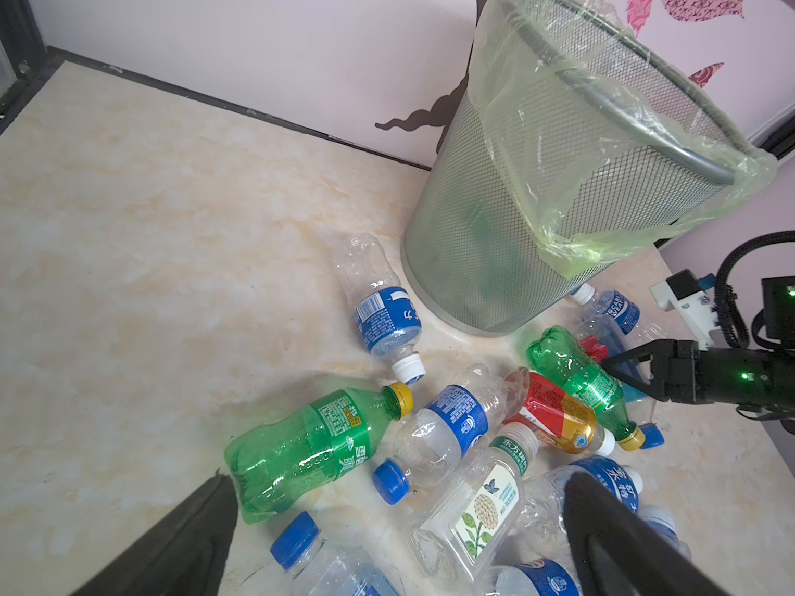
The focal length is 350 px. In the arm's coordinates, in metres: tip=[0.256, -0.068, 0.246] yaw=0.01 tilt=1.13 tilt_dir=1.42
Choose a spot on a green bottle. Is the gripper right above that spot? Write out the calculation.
Green bottle: at (288, 456)
Spot straight below the gripper: (298, 547)
Error right in the picture ≈ -0.017 m
Error up in the picture ≈ 0.050 m
Picture right, in the arm's axes = (cos(yaw), sin(yaw)) = (cos(0.01), sin(0.01)) = (1.000, 0.010)
Picture up, in the arm's axes = (-sin(yaw), cos(yaw)) = (-0.010, 1.000)
Move = error right × picture right + error up × picture up = -0.017 × (1.000, 0.010) + 0.050 × (-0.010, 1.000) = (-0.018, 0.050) m
Goal = tip + move = (0.256, -0.068) + (-0.018, 0.050) = (0.238, -0.018) m
Length of the move = √((-0.018)² + 0.050²) = 0.053 m
Lined up (within 0.02 m)? 0.053 ≥ 0.02, so no
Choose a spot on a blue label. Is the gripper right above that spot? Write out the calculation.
Blue label: at (455, 404)
Spot straight below the gripper: (298, 547)
Error right in the picture ≈ 0.126 m
Error up in the picture ≈ 0.106 m
Picture right, in the arm's axes = (cos(yaw), sin(yaw)) = (cos(0.01), sin(0.01)) = (1.000, 0.010)
Picture up, in the arm's axes = (-sin(yaw), cos(yaw)) = (-0.010, 1.000)
Move = error right × picture right + error up × picture up = 0.126 × (1.000, 0.010) + 0.106 × (-0.010, 1.000) = (0.125, 0.107) m
Goal = tip + move = (0.256, -0.068) + (0.125, 0.107) = (0.381, 0.039) m
Length of the move = √(0.125² + 0.107²) = 0.165 m
Lined up (within 0.02 m)? 0.165 ≥ 0.02, so no
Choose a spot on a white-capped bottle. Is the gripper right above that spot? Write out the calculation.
White-capped bottle: at (386, 317)
Spot straight below the gripper: (298, 547)
Error right in the picture ≈ 0.055 m
Error up in the picture ≈ 0.177 m
Picture right, in the arm's axes = (cos(yaw), sin(yaw)) = (cos(0.01), sin(0.01)) = (1.000, 0.010)
Picture up, in the arm's axes = (-sin(yaw), cos(yaw)) = (-0.010, 1.000)
Move = error right × picture right + error up × picture up = 0.055 × (1.000, 0.010) + 0.177 × (-0.010, 1.000) = (0.053, 0.178) m
Goal = tip + move = (0.256, -0.068) + (0.053, 0.178) = (0.309, 0.110) m
Length of the move = √(0.053² + 0.178²) = 0.186 m
Lined up (within 0.02 m)? 0.186 ≥ 0.02, so no
